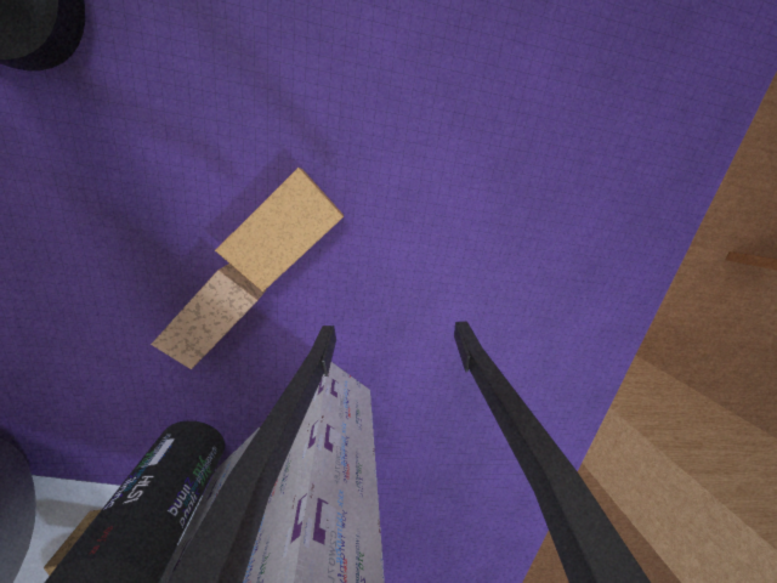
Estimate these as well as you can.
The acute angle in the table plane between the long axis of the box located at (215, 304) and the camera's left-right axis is 44 deg.
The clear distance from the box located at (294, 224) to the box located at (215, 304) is 0.4 cm.
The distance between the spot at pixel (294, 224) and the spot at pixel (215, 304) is 9.0 cm.
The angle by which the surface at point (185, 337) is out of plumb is 90 deg.
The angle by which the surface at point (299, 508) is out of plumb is 1 deg.
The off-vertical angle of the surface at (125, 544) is 0 deg.
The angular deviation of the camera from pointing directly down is 21 deg.
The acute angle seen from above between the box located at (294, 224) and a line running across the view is 41 deg.
